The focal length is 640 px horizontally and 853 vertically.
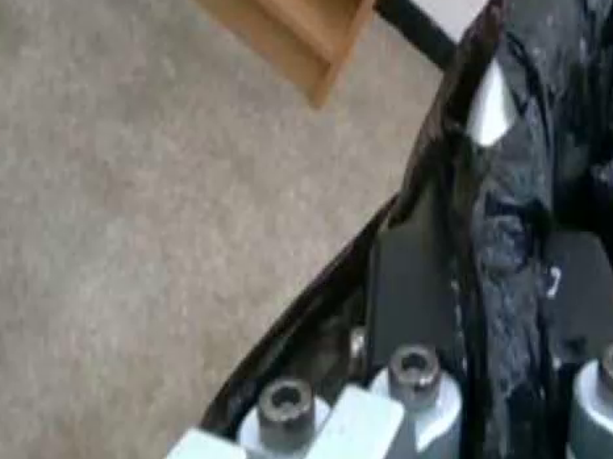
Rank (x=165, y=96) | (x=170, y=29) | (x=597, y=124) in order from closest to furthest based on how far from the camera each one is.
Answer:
1. (x=597, y=124)
2. (x=165, y=96)
3. (x=170, y=29)

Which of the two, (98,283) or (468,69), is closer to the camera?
(468,69)

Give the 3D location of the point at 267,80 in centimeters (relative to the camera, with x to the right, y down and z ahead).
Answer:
(-4.5, -14.4, 85.1)

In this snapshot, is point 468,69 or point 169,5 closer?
point 468,69

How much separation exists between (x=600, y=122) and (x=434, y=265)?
0.083 meters

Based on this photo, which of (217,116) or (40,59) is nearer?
(40,59)

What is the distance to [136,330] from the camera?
1.856ft

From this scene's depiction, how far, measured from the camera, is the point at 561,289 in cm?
10.3

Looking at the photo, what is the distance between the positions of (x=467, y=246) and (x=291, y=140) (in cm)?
71.3

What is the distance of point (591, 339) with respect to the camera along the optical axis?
9.3 cm

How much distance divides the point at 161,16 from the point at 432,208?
738 mm

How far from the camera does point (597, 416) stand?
0.265 feet

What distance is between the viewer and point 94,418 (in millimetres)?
510

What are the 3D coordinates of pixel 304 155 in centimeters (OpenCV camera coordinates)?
(0.2, -6.8, 80.5)

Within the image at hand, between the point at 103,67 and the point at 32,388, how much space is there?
0.980ft

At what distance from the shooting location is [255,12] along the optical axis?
846mm

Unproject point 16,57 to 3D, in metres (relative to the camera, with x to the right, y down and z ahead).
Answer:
(-0.268, -0.123, 0.662)

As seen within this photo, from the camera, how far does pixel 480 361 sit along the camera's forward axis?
9.5 cm

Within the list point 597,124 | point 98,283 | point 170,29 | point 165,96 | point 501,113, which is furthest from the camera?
point 170,29

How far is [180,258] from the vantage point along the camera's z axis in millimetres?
628

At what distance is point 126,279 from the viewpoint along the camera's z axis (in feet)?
1.930

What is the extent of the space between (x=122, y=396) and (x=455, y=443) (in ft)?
1.561
